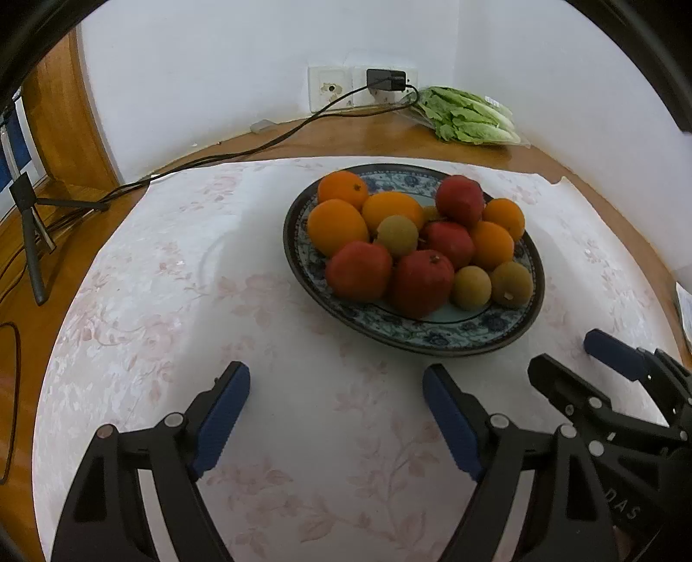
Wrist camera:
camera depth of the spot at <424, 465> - 10 cm
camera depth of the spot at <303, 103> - 37 cm
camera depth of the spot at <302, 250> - 15 cm
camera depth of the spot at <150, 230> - 20 cm
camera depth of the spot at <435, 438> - 10 cm
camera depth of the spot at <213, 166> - 28 cm
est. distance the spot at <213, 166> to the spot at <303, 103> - 22 cm
